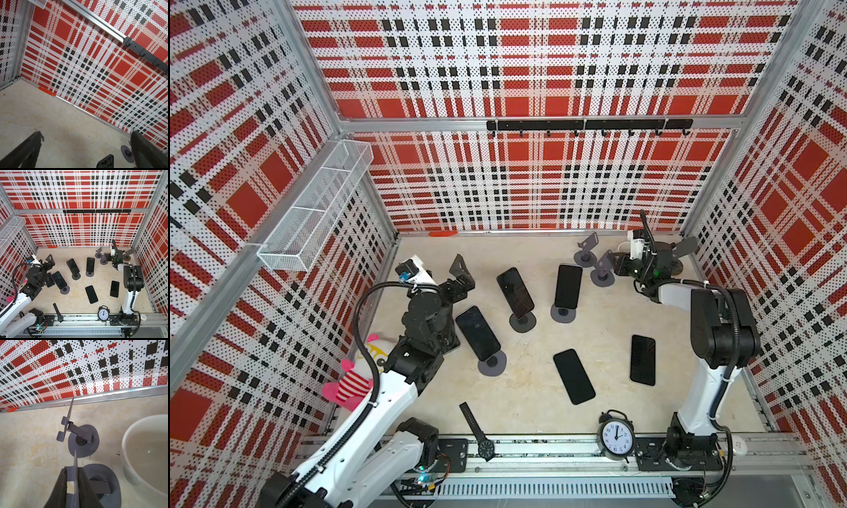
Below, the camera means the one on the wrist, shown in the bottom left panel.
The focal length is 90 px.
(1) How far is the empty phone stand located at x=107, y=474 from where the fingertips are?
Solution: 4.5 inches from the fingertips.
